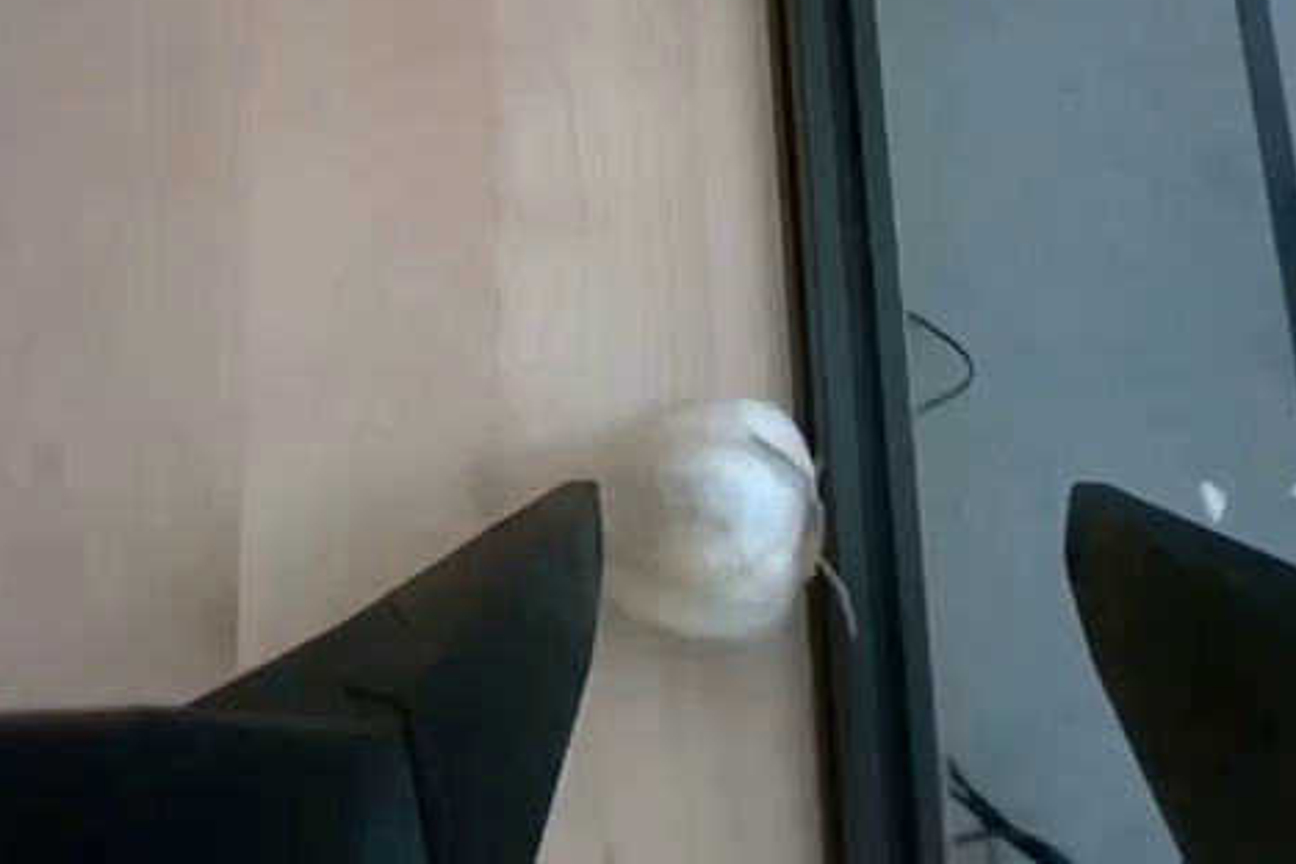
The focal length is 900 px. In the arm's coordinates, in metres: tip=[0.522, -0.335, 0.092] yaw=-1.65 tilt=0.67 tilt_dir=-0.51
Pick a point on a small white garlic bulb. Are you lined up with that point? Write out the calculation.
Small white garlic bulb: at (704, 519)
Going straight down, the gripper lands at: (736, 538)
Offset right in the image ≈ -0.005 m
Offset up in the image ≈ 0.004 m
Image right, in the arm's axes = (cos(yaw), sin(yaw)) = (cos(-1.65), sin(-1.65)) = (-0.079, -0.997)
Image up, in the arm's axes = (-sin(yaw), cos(yaw)) = (0.997, -0.079)
Move = offset right × image right + offset up × image up = -0.005 × (-0.079, -0.997) + 0.004 × (0.997, -0.079) = (0.004, 0.005) m
Goal = tip + move = (0.522, -0.335) + (0.004, 0.005) = (0.526, -0.330) m
Distance to move = √(0.004² + 0.005²) = 0.006 m
Lined up (within 0.02 m)? 0.006 < 0.02, so yes
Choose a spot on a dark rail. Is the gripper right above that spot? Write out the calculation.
Dark rail: at (829, 198)
Going straight down, the gripper lands at: (736, 538)
Offset right in the image ≈ 0.027 m
Offset up in the image ≈ 0.075 m
Image right, in the arm's axes = (cos(yaw), sin(yaw)) = (cos(-1.65), sin(-1.65)) = (-0.079, -0.997)
Image up, in the arm's axes = (-sin(yaw), cos(yaw)) = (0.997, -0.079)
Move = offset right × image right + offset up × image up = 0.027 × (-0.079, -0.997) + 0.075 × (0.997, -0.079) = (0.073, -0.033) m
Goal = tip + move = (0.522, -0.335) + (0.073, -0.033) = (0.595, -0.368) m
Distance to move = √(0.073² + (-0.033)²) = 0.080 m
Lined up (within 0.02 m)? 0.080 ≥ 0.02, so no
